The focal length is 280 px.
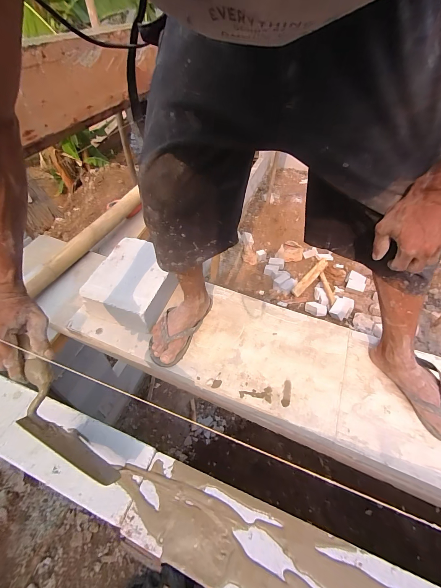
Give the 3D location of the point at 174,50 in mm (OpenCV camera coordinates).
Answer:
(-60, -310, 346)

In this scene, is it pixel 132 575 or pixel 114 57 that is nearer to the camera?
pixel 114 57

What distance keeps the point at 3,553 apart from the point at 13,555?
0.192ft

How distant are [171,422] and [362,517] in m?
1.383

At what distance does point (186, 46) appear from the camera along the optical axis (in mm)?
343

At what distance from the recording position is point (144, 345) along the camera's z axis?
28.51 inches

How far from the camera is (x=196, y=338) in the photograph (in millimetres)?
746

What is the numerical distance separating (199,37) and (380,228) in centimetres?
36.2

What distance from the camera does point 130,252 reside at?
2.624 feet

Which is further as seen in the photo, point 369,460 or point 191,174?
point 369,460

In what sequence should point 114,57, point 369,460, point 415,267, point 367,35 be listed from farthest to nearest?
point 114,57
point 369,460
point 415,267
point 367,35

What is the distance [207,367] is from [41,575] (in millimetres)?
2017

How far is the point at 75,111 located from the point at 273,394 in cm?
142.8

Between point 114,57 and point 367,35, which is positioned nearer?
point 367,35

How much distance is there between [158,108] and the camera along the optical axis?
1.194 feet

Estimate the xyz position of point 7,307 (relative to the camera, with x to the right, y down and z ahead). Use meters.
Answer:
(-0.292, 0.019, 0.367)

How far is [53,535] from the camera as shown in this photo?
1737 mm

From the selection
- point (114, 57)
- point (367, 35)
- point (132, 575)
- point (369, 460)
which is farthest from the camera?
point (132, 575)

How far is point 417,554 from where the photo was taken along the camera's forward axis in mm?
1579

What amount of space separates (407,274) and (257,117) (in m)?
0.381

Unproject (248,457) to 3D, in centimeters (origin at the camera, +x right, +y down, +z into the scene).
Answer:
(19.0, 115.7, 198.2)

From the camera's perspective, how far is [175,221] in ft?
1.462

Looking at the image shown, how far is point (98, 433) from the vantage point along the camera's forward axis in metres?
0.428
